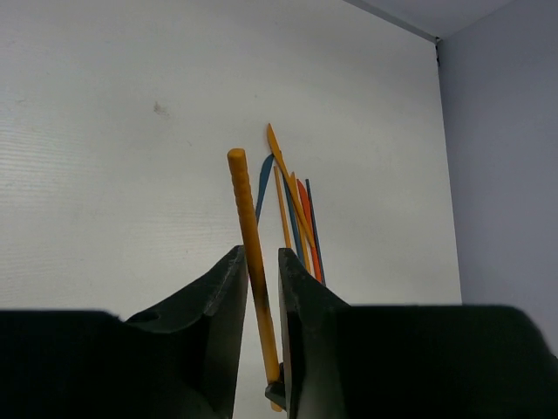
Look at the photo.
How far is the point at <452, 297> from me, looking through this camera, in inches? 27.5 in
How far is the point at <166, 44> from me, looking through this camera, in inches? 16.2 in
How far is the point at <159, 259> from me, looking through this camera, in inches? 15.1 in
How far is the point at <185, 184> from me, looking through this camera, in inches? 16.1 in
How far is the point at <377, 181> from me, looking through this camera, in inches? 23.8 in
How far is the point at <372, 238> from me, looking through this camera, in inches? 22.9 in
